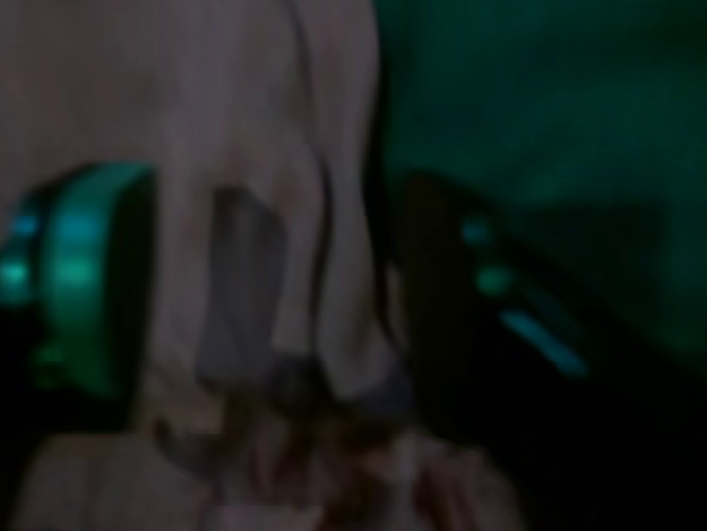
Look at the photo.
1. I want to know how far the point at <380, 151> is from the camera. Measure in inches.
Maybe 5.6 inches.
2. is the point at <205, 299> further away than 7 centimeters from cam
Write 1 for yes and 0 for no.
1
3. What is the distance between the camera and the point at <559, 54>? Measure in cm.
14.5 centimeters.
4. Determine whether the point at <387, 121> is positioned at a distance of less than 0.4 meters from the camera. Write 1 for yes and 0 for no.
1
